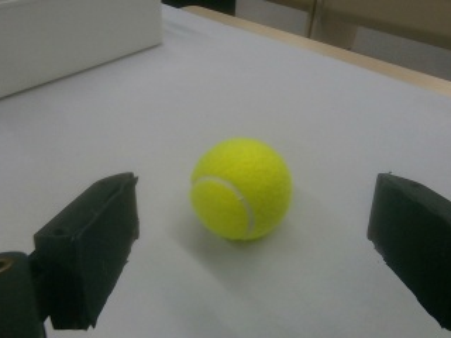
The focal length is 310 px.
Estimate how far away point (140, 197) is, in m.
0.242
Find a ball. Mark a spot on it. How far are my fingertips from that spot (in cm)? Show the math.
Where the fingertips would meet: pixel (250, 192), depth ≈ 11.2 cm
Ball: pixel (243, 188), depth ≈ 17.5 cm
Ahead = object depth − fingertip depth = 17.5 − 11.2 = 6.3 cm
Right of the fingertips ≈ 0.1 cm
Down from the fingertips ≈ 0.2 cm
Total distance = √(ahead² + right² + down²) = √(6.3² + 0.1² + 0.2²) = 6.3 cm
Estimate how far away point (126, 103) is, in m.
0.342
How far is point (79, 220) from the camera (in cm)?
6.8
